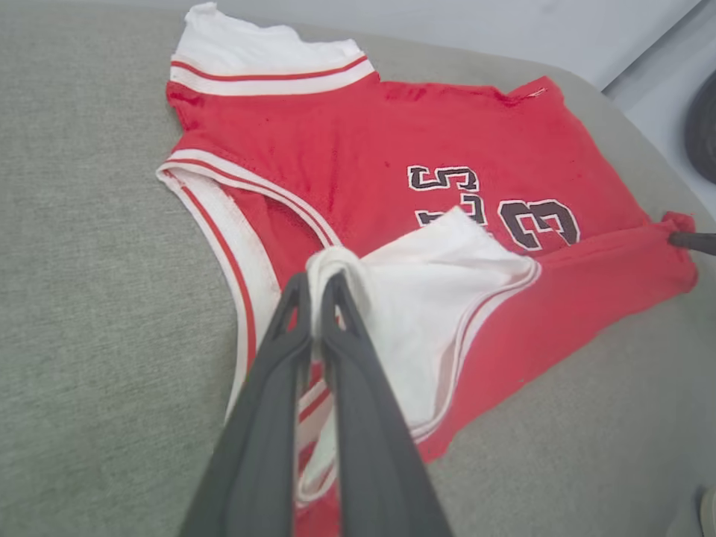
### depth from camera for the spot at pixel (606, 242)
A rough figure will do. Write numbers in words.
thirty centimetres

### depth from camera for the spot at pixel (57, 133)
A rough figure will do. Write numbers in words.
eighteen centimetres

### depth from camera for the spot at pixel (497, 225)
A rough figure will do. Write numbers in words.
twenty-eight centimetres

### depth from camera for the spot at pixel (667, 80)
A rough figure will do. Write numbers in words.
one hundred three centimetres

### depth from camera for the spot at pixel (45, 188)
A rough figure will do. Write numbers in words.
sixteen centimetres

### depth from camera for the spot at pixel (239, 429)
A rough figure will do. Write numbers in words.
six centimetres

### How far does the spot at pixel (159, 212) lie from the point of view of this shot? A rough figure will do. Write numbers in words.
eighteen centimetres

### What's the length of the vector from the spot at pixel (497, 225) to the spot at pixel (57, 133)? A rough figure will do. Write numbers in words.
twenty-nine centimetres

